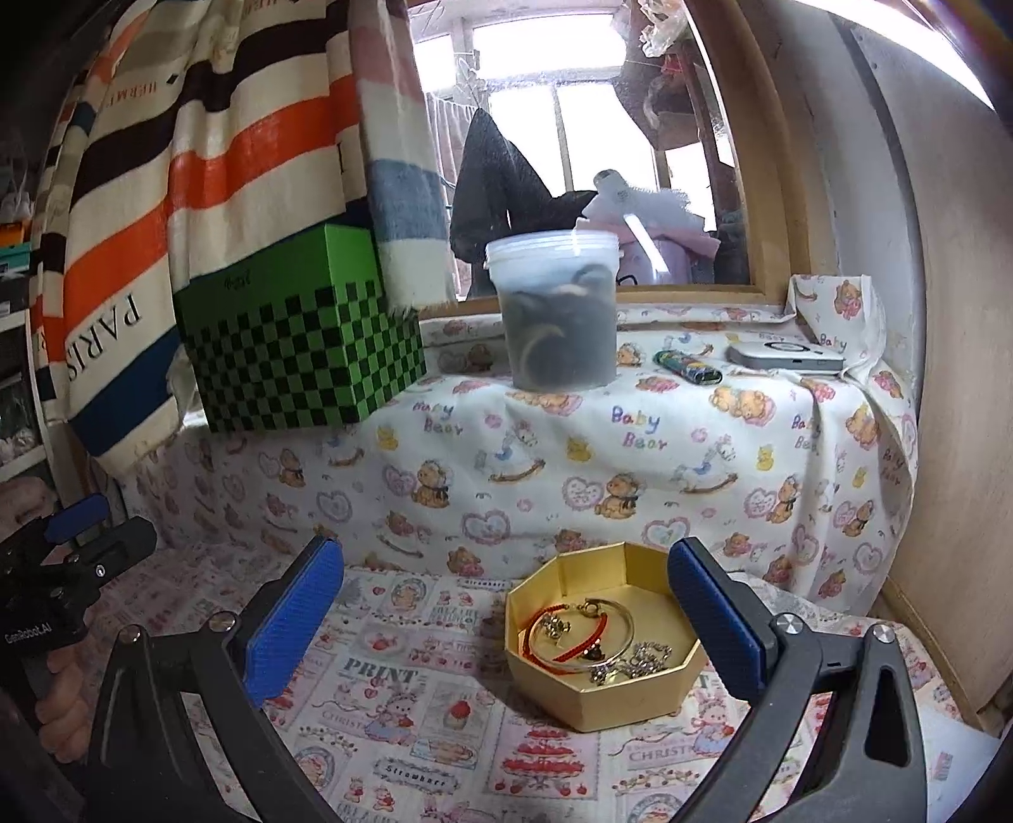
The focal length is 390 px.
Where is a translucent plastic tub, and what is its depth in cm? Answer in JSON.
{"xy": [554, 281], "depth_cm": 22.8}
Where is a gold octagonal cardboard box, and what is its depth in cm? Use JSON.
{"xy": [624, 573], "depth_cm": 25.9}
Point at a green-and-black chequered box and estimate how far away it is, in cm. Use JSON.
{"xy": [290, 335], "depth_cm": 22.8}
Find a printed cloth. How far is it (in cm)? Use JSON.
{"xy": [469, 475], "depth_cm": 26.8}
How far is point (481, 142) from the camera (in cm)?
54.3
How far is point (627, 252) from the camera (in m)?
0.380
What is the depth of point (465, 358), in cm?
35.3
